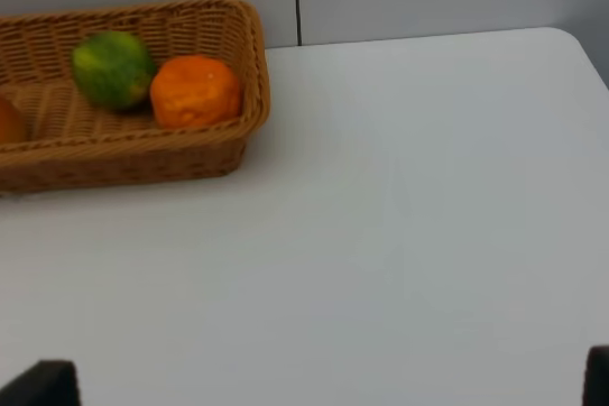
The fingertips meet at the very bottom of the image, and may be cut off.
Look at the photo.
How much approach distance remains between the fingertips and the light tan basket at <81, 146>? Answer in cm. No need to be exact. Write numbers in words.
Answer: Thirty-six centimetres.
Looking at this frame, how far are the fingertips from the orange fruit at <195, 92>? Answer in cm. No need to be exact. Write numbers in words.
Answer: Forty-three centimetres.
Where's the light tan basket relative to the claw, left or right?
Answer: Left.
